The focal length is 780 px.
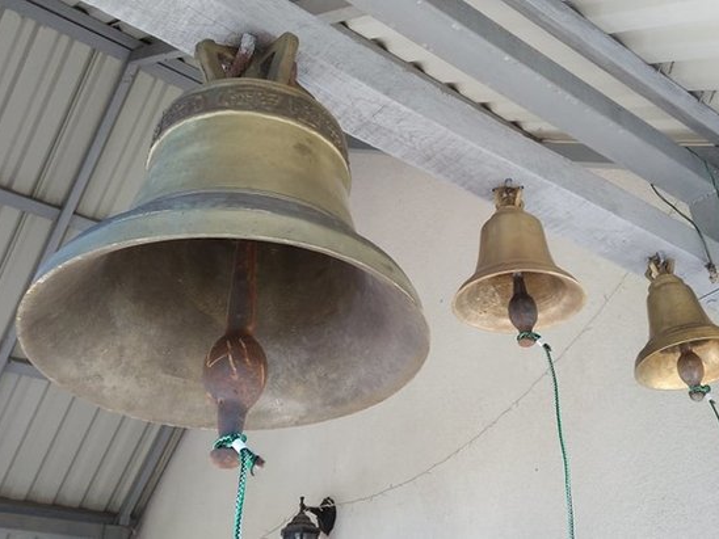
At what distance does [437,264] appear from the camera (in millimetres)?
3511

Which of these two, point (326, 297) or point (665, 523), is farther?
point (665, 523)

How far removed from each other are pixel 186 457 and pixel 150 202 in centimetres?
479

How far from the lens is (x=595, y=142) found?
179 centimetres

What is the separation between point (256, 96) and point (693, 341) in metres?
1.11

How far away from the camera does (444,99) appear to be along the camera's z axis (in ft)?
4.87

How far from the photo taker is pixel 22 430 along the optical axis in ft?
17.7

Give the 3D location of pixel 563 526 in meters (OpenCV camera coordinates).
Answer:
(0.62, 0.79, 2.37)

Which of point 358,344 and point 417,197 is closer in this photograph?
point 358,344

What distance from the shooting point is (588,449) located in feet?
7.90

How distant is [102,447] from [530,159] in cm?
485

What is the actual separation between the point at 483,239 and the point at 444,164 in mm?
169

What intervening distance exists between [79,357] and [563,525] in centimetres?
175

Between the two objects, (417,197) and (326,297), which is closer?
(326,297)

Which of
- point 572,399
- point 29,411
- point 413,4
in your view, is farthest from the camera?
point 29,411

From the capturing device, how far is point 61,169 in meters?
4.63

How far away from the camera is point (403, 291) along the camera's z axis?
91 cm

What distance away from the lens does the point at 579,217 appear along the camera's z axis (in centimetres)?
165

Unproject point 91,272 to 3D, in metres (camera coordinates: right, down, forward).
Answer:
(-0.39, 0.00, 1.16)

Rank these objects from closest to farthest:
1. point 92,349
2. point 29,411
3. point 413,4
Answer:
1. point 92,349
2. point 413,4
3. point 29,411

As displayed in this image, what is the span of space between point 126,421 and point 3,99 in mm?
2358

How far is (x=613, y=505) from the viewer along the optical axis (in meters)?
2.25

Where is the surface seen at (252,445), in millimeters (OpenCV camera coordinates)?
(-607, 1003, 4519)
